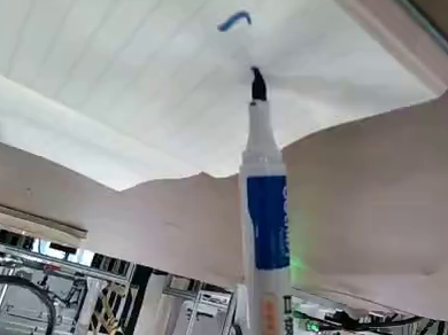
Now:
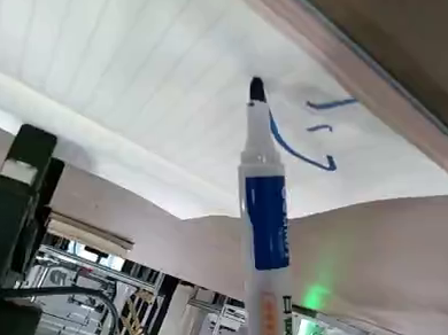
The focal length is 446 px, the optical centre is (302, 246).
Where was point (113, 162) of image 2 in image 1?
[15, 121]
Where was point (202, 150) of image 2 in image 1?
[101, 82]
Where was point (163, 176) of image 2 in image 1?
[75, 132]
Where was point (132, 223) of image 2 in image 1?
[76, 206]
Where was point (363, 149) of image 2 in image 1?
[294, 42]
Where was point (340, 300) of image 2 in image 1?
[313, 272]
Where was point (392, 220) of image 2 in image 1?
[350, 162]
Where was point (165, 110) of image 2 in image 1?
[31, 18]
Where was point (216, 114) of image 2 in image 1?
[93, 11]
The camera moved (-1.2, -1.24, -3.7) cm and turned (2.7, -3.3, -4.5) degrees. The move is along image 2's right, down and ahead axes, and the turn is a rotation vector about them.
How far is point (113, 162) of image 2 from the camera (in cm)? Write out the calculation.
In image 1: (15, 121)
Lens distortion: small
Corrected for the turn = (15, 121) rotated by (-2.7, 3.3, 4.5) degrees = (63, 127)
Parallax in x = 63 − 113 = -50 px
Pixels from centre = 63 − 302 = -239 px
Depth = (focal length × move right − pixels from centre × move ahead) ÷ parallax = (446 × (-1.2) − (-239) × (-3.7)) ÷ (-50) = (-535.2 − 884.3) ÷ (-50) = -1419.5 ÷ (-50) = 28.4 cm
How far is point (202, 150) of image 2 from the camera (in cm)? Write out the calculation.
In image 1: (101, 82)
Lens distortion: small
Corrected for the turn = (101, 82) rotated by (-2.7, 3.3, 4.5) degrees = (146, 95)
Parallax in x = 146 − 202 = -56 px
Pixels from centre = 146 − 302 = -156 px
Depth = (focal length × move right − pixels from centre × move ahead) ÷ parallax = (446 × (-1.2) − (-156) × (-3.7)) ÷ (-56) = (-535.2 − 577.2) ÷ (-56) = -1112.4 ÷ (-56) = 19.9 cm
